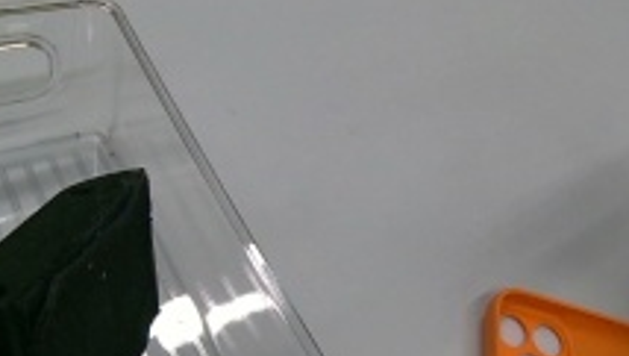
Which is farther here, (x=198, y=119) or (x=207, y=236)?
(x=198, y=119)

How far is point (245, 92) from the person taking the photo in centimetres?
33.5

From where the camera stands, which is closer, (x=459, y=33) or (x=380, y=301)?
(x=380, y=301)

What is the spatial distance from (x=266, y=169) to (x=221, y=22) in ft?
0.345

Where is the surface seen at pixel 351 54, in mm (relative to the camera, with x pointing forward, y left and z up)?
(379, -22, 73)

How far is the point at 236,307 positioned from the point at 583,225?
7.93 inches

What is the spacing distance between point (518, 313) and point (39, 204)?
0.216m

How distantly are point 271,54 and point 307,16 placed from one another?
0.046 metres

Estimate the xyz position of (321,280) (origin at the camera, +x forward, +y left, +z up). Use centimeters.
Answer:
(27.7, -0.4, -4.5)

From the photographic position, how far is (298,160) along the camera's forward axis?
31.6cm

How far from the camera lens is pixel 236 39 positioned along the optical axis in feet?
1.177

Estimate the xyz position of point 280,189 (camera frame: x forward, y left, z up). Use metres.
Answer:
(0.302, 0.015, -0.006)

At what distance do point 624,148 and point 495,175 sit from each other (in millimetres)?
110

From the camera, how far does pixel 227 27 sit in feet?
1.189

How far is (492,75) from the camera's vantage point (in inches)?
15.96

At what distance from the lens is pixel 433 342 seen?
0.272 meters

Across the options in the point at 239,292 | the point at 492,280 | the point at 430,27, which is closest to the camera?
the point at 239,292

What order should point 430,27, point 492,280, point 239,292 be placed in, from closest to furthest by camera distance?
point 239,292 < point 492,280 < point 430,27

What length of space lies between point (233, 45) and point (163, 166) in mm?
94

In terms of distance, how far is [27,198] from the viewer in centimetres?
26.3

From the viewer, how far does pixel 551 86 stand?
0.417 metres

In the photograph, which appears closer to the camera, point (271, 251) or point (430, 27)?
point (271, 251)

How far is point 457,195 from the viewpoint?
13.03 inches
